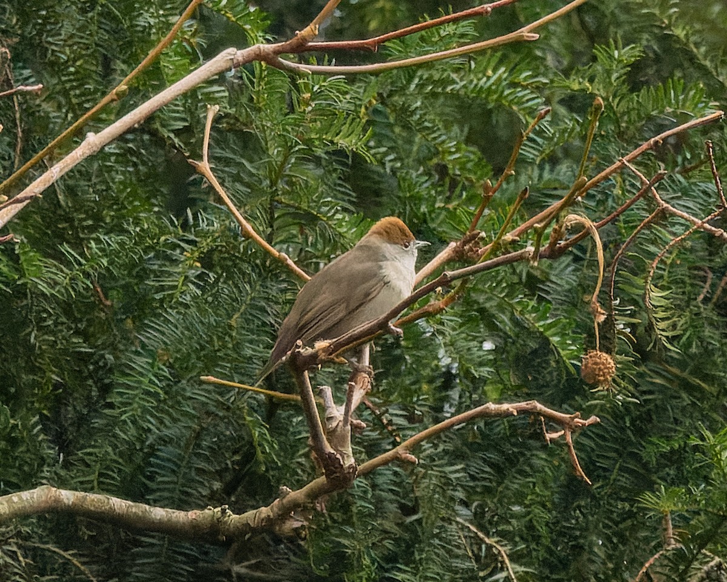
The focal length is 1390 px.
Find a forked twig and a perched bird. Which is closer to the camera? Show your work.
Forked twig: pixel (232, 207), depth ~ 73.4 cm
Perched bird: pixel (352, 288), depth ~ 94.6 cm
Comparison: 73.4 < 94.6
Closer to the camera: forked twig
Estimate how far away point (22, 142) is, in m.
0.781
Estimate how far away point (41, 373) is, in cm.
74.6
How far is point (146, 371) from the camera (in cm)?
74.0
